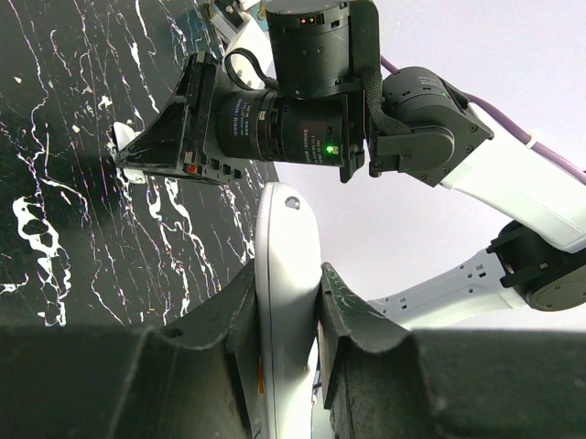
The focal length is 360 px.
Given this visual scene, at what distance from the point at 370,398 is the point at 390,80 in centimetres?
26.8

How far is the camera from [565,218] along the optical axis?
31.7 centimetres

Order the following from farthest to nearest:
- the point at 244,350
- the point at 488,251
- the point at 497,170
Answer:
the point at 488,251, the point at 497,170, the point at 244,350

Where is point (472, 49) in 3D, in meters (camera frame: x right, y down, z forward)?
(0.358, -0.347, 0.708)

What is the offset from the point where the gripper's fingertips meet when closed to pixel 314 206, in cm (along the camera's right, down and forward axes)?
(4.9, -5.8, 68.5)

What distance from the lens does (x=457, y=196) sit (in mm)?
757

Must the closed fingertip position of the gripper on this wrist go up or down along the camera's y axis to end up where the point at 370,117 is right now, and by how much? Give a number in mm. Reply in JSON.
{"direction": "up", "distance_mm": 93}

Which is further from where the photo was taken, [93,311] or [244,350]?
[93,311]

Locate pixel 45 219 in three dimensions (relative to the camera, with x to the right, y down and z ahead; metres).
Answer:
(-0.173, -0.003, 0.245)

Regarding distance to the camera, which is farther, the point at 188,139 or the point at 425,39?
the point at 425,39

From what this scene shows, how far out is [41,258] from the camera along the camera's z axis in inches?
9.27

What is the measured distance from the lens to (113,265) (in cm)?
29.1

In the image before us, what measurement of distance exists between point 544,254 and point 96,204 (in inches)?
17.02

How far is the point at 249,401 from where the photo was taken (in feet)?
0.319

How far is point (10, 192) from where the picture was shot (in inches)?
8.95

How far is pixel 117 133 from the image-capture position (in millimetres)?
337

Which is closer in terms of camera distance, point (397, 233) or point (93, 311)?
point (93, 311)

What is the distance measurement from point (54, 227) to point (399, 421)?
27.5cm

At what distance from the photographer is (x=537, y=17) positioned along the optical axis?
672 mm

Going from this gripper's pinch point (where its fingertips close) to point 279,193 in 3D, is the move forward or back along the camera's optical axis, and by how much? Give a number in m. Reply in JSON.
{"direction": "back", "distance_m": 0.032}

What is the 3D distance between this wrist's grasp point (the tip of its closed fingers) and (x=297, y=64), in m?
0.142

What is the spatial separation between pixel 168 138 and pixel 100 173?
0.065 meters

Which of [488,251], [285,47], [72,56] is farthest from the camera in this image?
[488,251]

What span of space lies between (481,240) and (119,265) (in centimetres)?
71.5

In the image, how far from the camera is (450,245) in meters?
0.776

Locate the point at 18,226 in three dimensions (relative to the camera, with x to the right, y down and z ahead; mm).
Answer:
(-177, 2, 227)

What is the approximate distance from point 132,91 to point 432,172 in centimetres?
31.3
